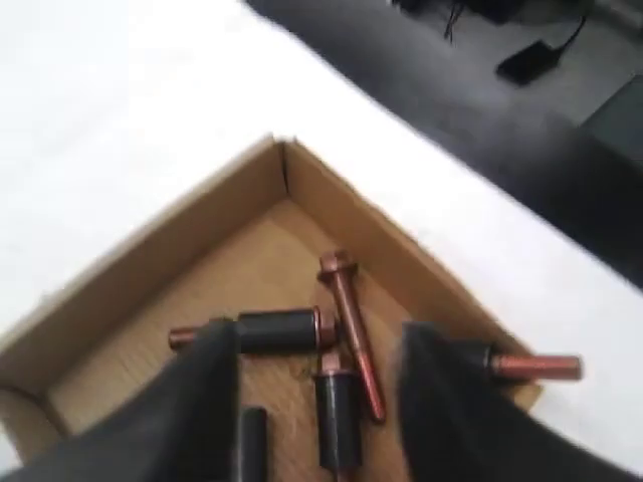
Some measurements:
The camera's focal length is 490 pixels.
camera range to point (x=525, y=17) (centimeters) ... 134
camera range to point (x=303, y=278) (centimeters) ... 24
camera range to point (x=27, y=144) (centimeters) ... 28
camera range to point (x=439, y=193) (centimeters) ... 27
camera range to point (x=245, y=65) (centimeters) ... 31
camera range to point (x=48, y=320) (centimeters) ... 20
